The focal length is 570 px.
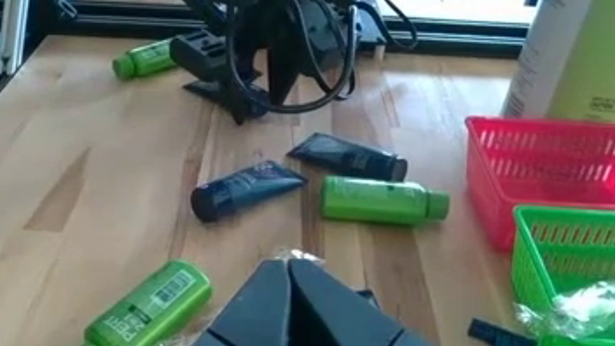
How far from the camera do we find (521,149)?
19.78 inches

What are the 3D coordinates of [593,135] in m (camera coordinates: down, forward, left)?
(-0.031, 0.499, -0.234)

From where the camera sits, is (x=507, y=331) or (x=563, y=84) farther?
(x=563, y=84)

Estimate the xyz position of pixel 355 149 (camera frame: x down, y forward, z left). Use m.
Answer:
(-0.020, 0.501, -0.040)

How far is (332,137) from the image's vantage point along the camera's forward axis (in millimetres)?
525

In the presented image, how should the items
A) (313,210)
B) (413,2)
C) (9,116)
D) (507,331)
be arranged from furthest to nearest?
(413,2)
(9,116)
(313,210)
(507,331)

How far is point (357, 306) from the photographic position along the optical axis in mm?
83

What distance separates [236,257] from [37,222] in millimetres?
157

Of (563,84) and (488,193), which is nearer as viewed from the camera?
(488,193)

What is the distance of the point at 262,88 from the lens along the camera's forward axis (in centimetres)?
57.3

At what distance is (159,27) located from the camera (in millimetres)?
681

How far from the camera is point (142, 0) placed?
2.431ft

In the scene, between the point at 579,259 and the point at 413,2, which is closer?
the point at 579,259

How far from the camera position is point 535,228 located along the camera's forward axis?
402 mm

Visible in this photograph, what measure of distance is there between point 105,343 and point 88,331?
15mm

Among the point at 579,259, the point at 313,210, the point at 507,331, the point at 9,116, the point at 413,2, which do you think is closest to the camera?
the point at 507,331

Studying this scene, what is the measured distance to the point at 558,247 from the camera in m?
0.41

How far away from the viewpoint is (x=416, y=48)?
71.7 cm

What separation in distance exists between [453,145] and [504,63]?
0.21 meters

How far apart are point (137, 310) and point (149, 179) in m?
0.16

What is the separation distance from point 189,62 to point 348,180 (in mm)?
163

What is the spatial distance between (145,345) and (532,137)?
1.170 feet

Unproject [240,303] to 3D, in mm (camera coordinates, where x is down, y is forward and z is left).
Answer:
(19, 82, 10)
